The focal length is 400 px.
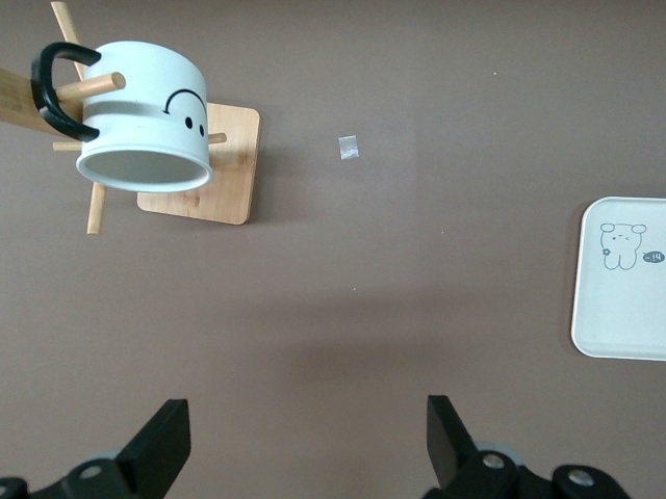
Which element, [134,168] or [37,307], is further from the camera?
[37,307]

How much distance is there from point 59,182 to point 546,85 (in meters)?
0.695

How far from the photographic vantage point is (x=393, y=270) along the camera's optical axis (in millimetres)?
565

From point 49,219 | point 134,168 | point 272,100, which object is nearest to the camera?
point 134,168

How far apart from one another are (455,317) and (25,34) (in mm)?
726

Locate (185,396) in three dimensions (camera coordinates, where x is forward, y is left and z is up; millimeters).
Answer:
(601, 226, -214)

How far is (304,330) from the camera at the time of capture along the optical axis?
0.580m

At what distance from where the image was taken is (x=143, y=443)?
11.8 cm

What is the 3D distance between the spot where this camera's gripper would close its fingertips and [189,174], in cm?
24.9

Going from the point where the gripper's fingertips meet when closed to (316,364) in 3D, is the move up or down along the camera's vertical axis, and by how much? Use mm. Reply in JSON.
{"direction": "down", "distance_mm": 98}

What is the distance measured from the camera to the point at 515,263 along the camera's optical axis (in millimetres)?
553

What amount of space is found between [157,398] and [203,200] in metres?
0.308

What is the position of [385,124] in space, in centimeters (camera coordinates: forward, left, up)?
(54.7, -6.7, 17.6)

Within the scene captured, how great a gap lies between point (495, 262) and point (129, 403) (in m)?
0.579

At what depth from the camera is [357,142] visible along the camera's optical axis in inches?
21.72

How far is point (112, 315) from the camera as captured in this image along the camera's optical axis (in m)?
0.597

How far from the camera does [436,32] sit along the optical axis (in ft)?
1.744

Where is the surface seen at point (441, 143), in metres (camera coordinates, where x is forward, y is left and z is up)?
(0.545, -0.143, 0.149)

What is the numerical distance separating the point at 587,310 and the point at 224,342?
0.513 metres

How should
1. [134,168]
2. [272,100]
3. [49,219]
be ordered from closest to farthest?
[134,168] → [272,100] → [49,219]

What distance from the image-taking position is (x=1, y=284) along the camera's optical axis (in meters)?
0.604

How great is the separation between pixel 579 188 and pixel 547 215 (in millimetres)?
54

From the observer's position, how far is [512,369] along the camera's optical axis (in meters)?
0.566

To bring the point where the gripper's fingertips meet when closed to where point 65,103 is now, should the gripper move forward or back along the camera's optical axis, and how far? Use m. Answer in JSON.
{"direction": "forward", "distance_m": 0.093}

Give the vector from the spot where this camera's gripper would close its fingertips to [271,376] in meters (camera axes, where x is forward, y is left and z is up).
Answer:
(0.426, 0.085, -0.118)

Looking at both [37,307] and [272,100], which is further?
[37,307]

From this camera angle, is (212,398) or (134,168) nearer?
(134,168)
